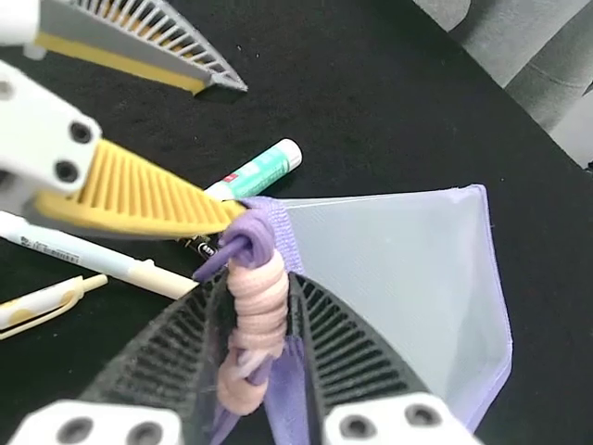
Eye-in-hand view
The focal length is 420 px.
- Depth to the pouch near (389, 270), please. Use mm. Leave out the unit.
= 285
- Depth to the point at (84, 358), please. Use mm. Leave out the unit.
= 201
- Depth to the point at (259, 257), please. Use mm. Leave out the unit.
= 111
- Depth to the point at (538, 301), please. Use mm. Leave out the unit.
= 309
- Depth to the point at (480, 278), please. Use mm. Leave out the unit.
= 306
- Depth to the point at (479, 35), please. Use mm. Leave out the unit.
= 563
